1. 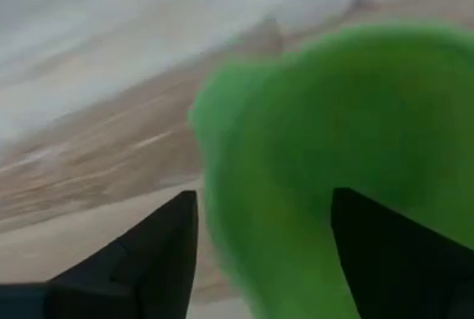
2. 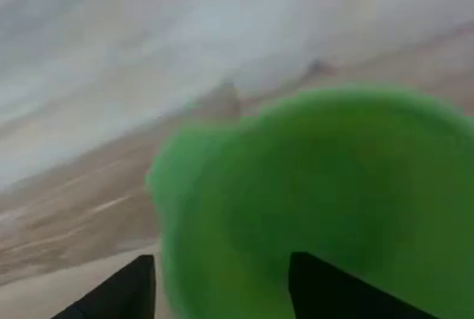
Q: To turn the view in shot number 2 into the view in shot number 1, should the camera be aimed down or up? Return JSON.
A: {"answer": "down"}
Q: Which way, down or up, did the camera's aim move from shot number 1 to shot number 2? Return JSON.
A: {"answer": "up"}
